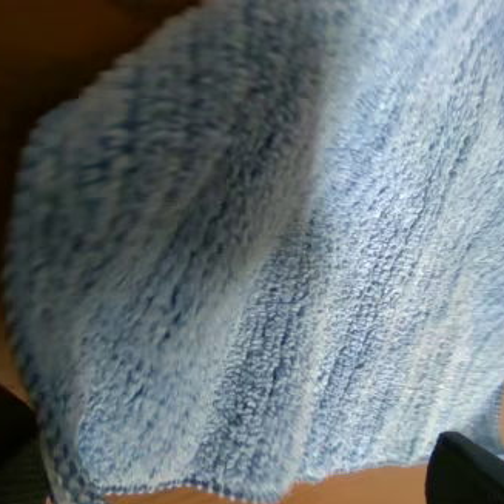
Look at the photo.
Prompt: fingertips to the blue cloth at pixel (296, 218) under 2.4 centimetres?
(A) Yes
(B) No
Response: (B)

